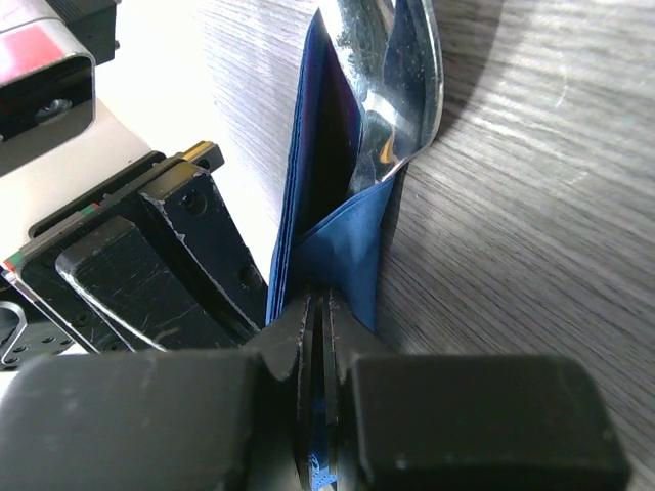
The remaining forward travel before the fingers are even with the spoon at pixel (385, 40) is 1 cm.
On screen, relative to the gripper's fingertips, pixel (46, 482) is lower.
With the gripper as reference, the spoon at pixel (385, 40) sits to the right.
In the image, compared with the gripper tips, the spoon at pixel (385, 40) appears higher.
